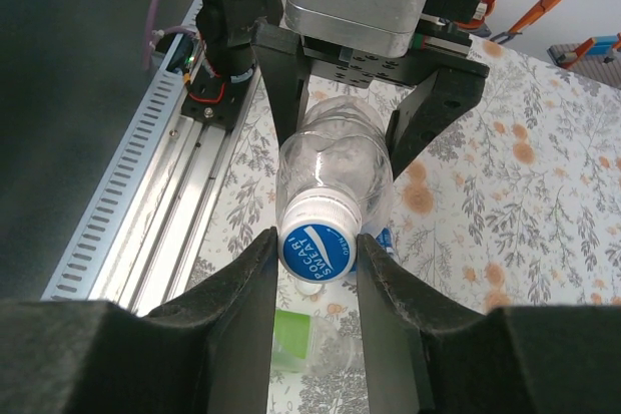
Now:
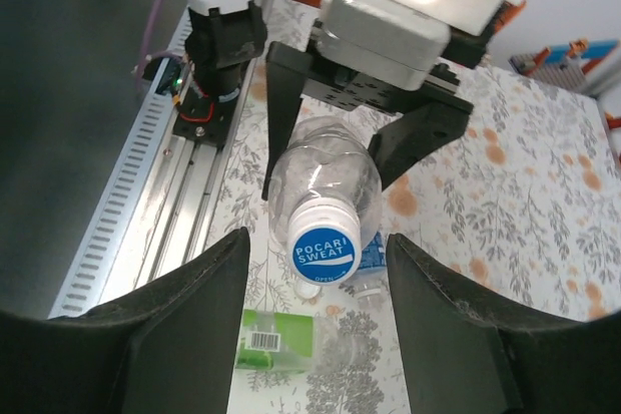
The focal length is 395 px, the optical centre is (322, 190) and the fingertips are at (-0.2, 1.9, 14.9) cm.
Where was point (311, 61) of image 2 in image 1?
[299, 38]
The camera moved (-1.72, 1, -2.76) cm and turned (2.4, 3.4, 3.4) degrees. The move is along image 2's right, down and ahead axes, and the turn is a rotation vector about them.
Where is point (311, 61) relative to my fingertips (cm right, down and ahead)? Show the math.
In image 1: (299, 38)
Lens distortion: small
Corrected for the turn = (299, 38) rotated by (-2.4, -3.4, -3.4) degrees = (267, 58)
Parallax in x = 267 − 311 = -44 px
Pixels from centre = 267 − 322 = -55 px
Depth = (focal length × move right − pixels from centre × move ahead) / parallax = (395 × (-1.72) − (-55) × (-2.76)) / (-44) = (-679.4 − 151.8) / (-44) = -831.2 / (-44) = 18.9 cm
Right of the camera = (x − centre x) × depth / focal length = (311 − 322) × 18.9 / 395 = -0.5 cm
Down from the camera = (y − centre y) × depth / focal length = (61 − 190) × 18.9 / 395 = -6.2 cm
From the fingertips = (right, down, depth) − fingertips = (-0.5, -6.2, 18.9) − (-0.2, 1.9, 14.9) = (-0.3, -8.1, 4.0) cm
Between the fingers? no
